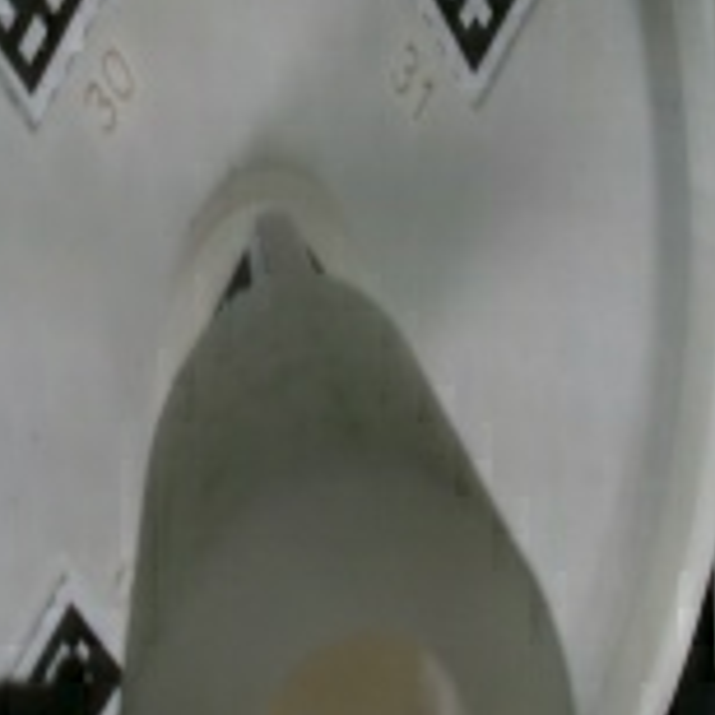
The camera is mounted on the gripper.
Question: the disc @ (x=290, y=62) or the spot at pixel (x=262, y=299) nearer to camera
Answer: The closer one is the spot at pixel (x=262, y=299).

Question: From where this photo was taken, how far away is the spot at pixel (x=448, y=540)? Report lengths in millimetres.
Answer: Approximately 61 millimetres.

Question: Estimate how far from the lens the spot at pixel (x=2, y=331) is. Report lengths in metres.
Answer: Maybe 0.148 metres.

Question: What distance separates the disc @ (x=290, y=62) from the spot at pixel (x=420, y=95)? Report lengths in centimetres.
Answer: That's roughly 2.8 centimetres.

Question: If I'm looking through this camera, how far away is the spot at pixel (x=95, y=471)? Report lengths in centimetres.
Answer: It's 15.5 centimetres away.

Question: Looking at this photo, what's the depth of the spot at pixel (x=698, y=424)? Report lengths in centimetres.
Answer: Looks like 17.0 centimetres.

